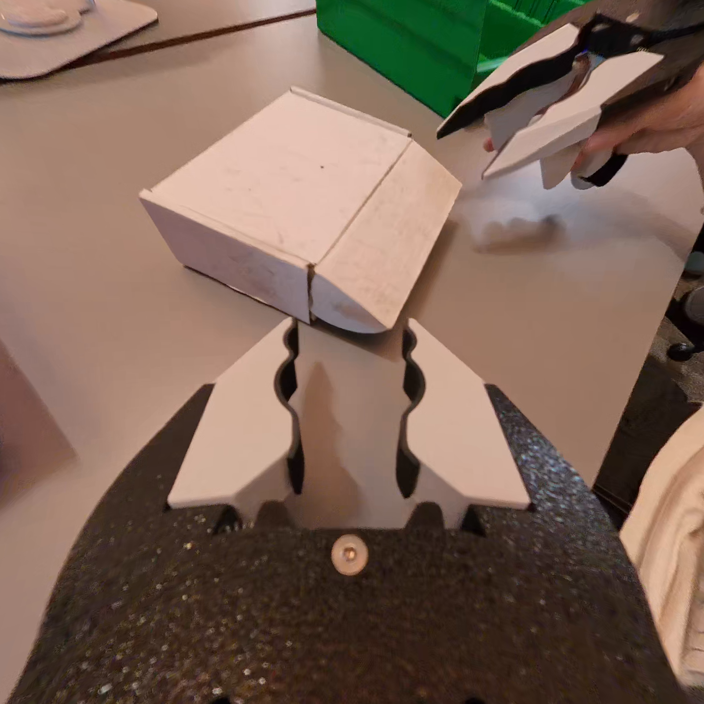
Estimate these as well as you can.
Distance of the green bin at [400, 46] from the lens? Depth: 0.336 m.
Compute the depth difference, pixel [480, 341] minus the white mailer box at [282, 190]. by 0.031 m
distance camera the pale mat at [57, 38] Around 0.324 m.
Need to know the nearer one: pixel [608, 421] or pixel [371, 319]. Looks like pixel [371, 319].
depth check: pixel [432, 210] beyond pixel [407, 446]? Yes.
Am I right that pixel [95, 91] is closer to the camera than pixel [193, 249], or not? No.
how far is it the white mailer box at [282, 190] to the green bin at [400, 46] Roughly 0.316 m in a straight line.
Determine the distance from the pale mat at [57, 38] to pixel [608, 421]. About 0.637 m.
